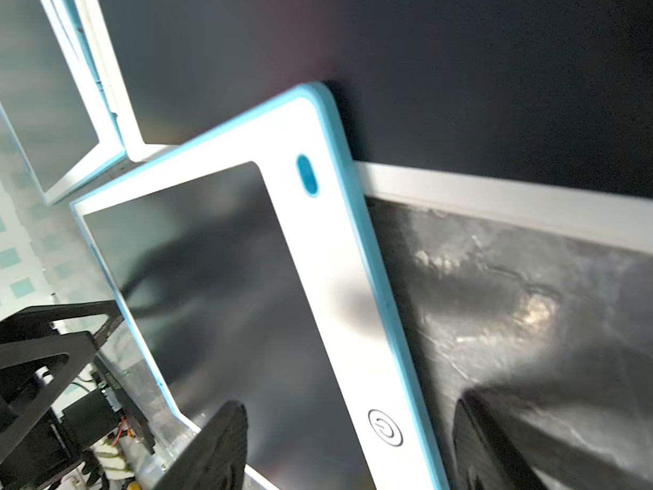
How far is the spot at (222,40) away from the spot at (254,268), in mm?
About 70 millimeters.
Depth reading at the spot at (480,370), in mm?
About 86 millimeters.
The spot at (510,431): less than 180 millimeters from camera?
Yes.
